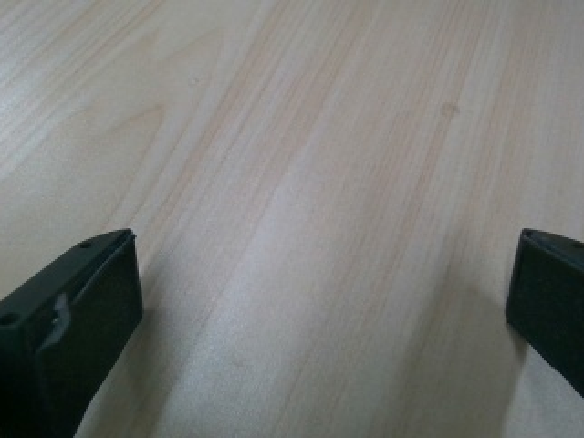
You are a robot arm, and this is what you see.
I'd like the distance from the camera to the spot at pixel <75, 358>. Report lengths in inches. Roughly 2.4 in from the viewpoint.
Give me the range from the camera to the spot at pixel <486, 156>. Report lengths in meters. The camera is 0.122 m from the spot at pixel <486, 156>.
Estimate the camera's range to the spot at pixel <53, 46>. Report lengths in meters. Somewhere near 0.141 m.
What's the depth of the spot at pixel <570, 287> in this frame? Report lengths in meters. I'd estimate 0.069 m.
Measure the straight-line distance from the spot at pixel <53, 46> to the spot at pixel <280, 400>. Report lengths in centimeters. The distance is about 14.3 cm.
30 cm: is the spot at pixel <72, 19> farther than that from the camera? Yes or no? no
